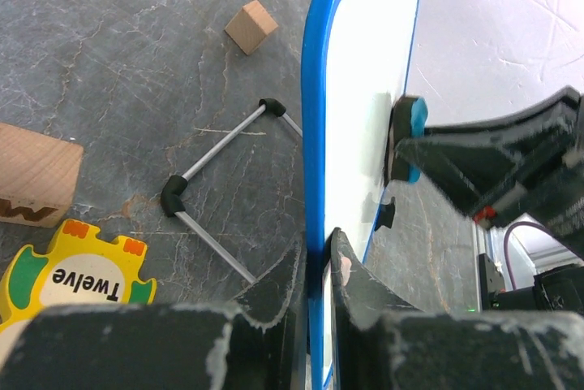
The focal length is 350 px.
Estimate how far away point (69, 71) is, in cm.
19.4
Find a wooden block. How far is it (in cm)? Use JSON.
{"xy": [25, 183], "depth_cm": 13.4}
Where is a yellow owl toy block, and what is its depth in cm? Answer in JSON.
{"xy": [84, 272], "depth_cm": 14.6}
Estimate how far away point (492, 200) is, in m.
0.248
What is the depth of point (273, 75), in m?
0.339
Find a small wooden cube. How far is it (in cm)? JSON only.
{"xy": [252, 24], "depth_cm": 30.0}
